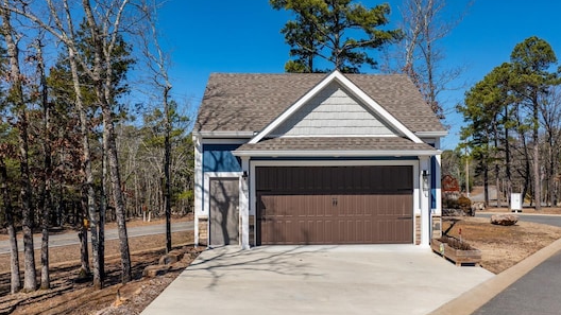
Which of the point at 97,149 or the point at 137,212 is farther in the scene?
the point at 137,212

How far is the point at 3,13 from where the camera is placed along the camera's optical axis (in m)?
11.3

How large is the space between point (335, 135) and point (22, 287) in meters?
11.1

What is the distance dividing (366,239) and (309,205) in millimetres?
1950

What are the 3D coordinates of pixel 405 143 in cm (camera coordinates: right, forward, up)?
(363, 1188, 40)

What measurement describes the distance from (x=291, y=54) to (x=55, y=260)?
17.3m

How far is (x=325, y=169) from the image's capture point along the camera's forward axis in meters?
12.3

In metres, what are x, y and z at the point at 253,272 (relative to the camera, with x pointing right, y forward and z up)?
(-0.59, 9.04, -2.52)

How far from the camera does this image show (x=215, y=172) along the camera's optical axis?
12.5 meters

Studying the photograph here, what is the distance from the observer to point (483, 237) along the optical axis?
561 inches

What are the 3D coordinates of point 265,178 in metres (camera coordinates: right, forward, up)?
(-0.45, 12.29, -0.63)

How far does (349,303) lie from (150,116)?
2176 cm

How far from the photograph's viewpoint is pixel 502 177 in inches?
2421

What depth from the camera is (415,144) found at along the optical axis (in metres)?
11.8

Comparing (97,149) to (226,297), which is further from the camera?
(97,149)

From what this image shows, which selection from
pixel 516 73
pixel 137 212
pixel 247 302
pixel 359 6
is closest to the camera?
pixel 247 302

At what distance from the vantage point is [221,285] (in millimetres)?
7850

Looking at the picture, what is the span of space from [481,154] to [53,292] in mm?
38907

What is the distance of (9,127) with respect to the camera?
1354cm

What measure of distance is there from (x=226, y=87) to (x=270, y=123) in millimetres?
4439

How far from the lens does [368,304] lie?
6577mm

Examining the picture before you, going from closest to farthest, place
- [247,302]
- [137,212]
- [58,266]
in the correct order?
[247,302]
[58,266]
[137,212]

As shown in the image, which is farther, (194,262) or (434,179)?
(434,179)
